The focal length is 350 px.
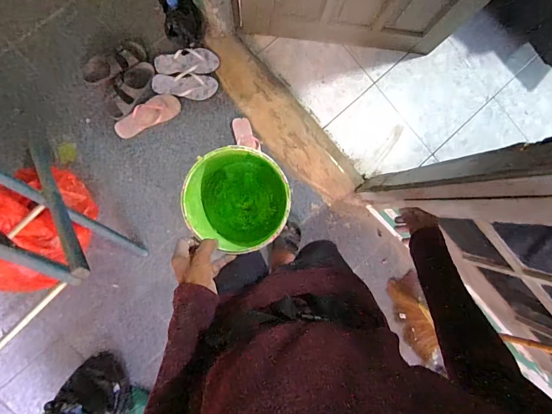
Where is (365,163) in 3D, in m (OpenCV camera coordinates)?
(0.393, -0.187, 1.497)

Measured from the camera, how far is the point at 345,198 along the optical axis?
1456mm

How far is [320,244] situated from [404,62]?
3.320 ft

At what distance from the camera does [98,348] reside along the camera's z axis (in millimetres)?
1482

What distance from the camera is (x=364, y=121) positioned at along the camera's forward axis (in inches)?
58.80

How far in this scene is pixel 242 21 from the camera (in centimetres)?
135.1

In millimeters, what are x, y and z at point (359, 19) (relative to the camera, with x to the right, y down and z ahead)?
(327, -730, 1344)

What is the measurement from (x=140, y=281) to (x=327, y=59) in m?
1.203

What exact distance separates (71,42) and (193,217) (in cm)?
117.4

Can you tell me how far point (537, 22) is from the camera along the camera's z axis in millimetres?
1384

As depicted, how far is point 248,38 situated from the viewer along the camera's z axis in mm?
1426

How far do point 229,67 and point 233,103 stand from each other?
0.136m

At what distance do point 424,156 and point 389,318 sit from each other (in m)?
0.737

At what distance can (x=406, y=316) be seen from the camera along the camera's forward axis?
1.482 meters

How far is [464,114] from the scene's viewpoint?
5.028 ft

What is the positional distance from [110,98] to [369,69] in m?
1.062

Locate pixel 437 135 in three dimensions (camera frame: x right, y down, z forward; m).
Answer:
(0.726, -0.323, 1.516)

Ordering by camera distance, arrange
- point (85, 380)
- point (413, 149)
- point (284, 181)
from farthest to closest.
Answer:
point (413, 149), point (85, 380), point (284, 181)

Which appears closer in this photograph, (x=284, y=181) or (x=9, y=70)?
(x=284, y=181)

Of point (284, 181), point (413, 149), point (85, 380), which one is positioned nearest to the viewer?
point (284, 181)

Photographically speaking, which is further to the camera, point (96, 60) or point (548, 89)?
point (548, 89)

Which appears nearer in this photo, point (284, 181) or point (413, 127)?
point (284, 181)

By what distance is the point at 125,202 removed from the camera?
4.822 feet
